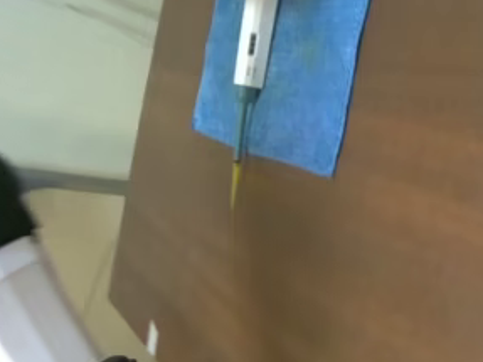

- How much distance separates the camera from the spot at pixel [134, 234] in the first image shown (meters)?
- 0.890 metres
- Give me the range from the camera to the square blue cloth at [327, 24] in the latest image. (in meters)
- 0.513 metres
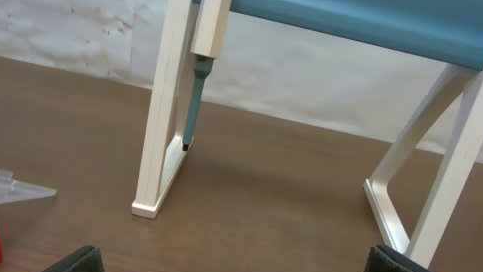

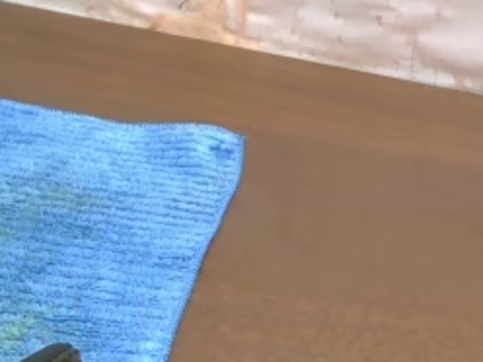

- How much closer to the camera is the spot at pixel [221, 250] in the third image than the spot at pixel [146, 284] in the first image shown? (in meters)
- 0.452 metres
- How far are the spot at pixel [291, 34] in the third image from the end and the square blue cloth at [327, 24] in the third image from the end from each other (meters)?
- 0.057 metres
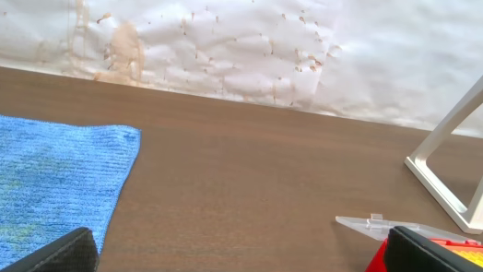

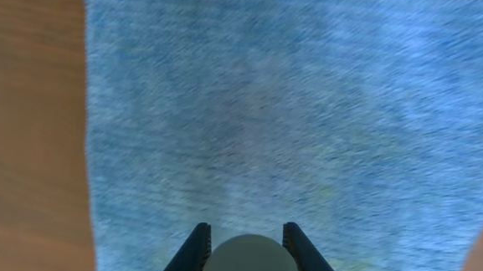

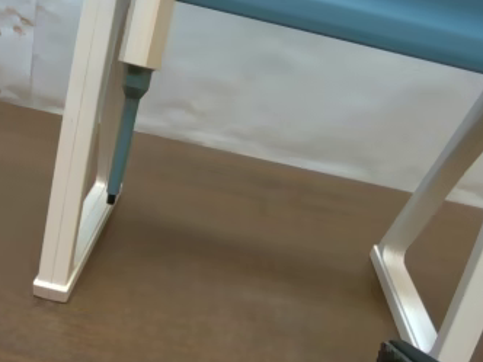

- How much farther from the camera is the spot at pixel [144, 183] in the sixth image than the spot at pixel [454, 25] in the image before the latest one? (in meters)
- 0.347 metres
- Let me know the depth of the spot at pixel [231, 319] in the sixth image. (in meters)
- 0.359 metres
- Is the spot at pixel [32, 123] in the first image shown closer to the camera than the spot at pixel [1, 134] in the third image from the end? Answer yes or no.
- no
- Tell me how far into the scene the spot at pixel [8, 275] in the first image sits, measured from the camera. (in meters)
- 0.372 metres
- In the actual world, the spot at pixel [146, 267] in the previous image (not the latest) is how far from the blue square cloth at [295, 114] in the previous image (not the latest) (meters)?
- 0.186 metres
